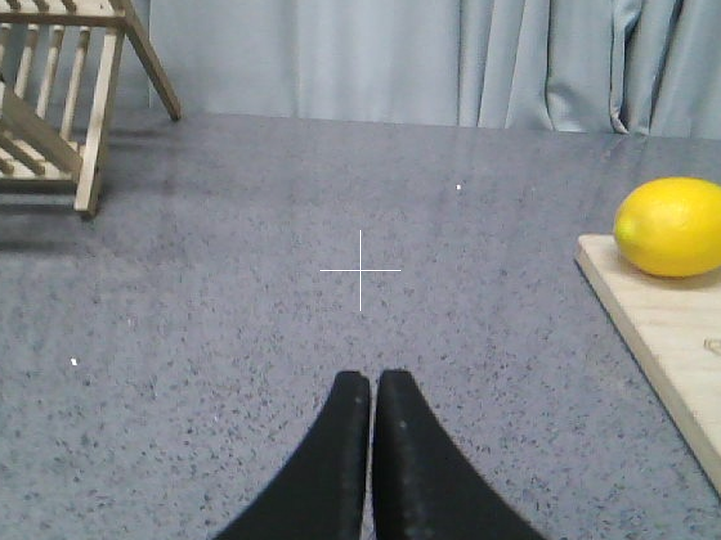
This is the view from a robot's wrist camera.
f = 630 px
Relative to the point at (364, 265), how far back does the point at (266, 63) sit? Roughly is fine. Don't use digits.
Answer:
Twenty-eight centimetres.
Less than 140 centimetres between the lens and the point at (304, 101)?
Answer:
Yes.
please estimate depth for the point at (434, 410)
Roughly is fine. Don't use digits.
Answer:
Thirty-three centimetres.
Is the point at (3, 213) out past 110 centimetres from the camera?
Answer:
No.
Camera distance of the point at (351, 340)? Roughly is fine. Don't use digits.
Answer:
Thirty-eight centimetres.
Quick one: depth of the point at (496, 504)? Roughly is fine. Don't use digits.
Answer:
Eight centimetres.
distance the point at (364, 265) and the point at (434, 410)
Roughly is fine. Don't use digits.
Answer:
Fifteen centimetres.
